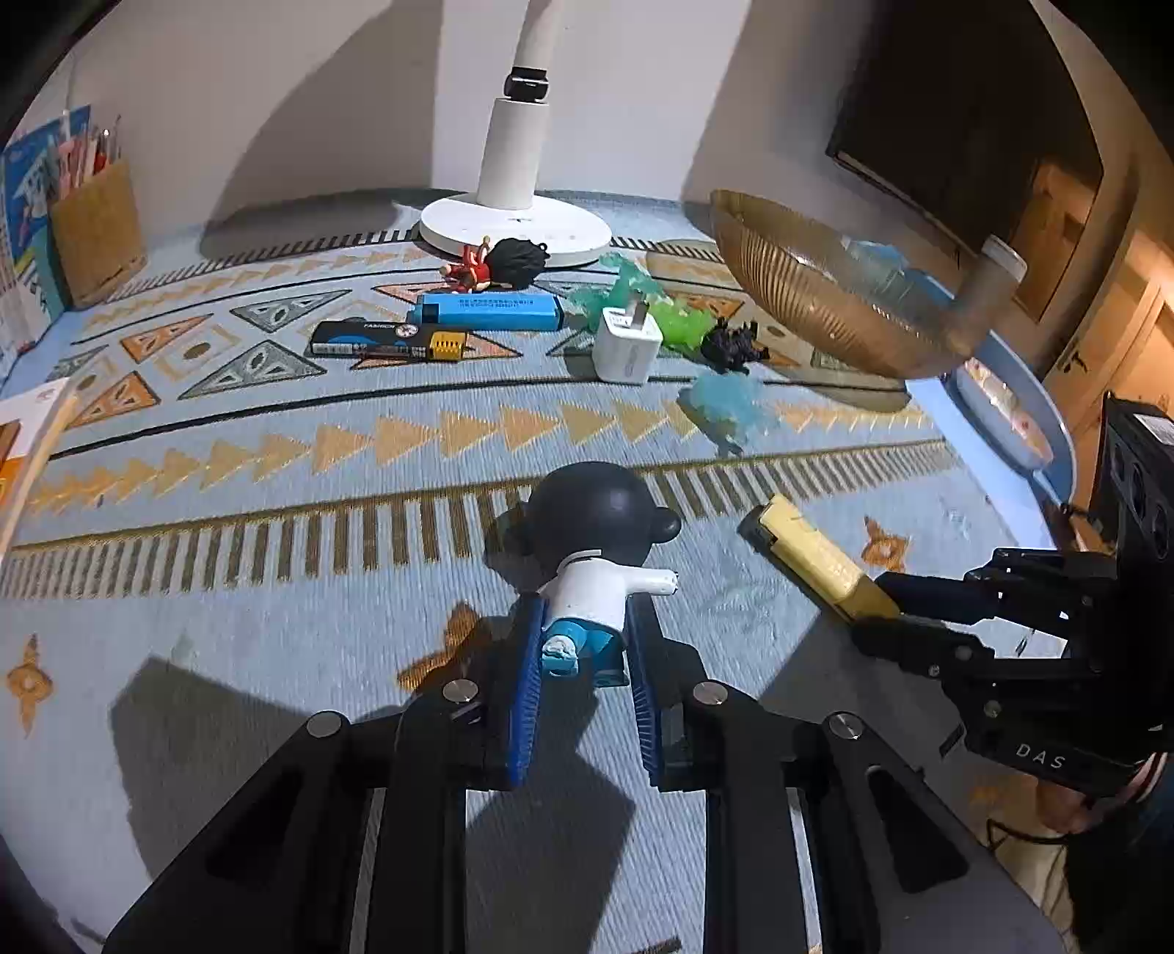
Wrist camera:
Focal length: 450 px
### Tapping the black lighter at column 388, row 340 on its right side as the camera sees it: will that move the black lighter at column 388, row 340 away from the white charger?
Yes

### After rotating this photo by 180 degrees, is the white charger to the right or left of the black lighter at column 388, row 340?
Left

